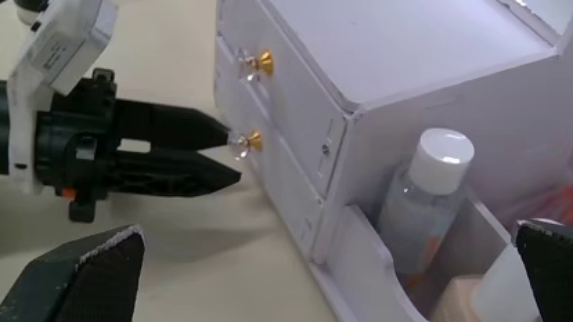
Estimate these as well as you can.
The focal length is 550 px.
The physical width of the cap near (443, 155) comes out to 2.2 cm.
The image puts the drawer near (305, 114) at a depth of 26.5 cm.
